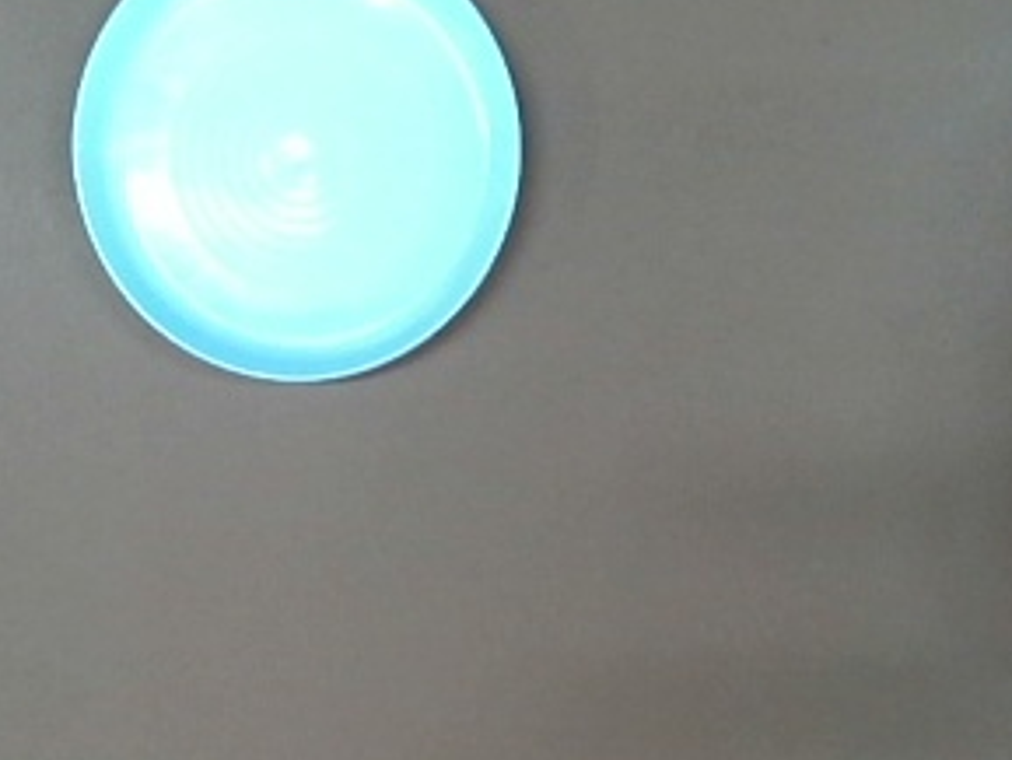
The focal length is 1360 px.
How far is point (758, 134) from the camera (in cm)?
56.3
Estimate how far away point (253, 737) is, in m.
0.622
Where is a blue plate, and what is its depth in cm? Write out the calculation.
Position in the image: (299, 120)
Opposite edges: (75, 148), (520, 148)
Size in the image = 520 - 75 = 445 px
Physical size ≈ 18.4 cm
Distance from the camera = focal length · physical size / size in the image = 1360 · 18.4 / 445 = 56.2 cm
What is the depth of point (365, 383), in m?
0.590
